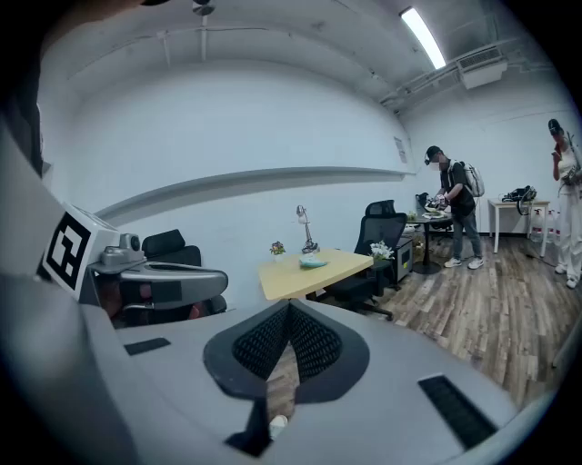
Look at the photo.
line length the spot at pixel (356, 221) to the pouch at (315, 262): 1.26 meters
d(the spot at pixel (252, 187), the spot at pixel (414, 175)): 3.71 meters
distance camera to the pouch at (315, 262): 0.75 meters
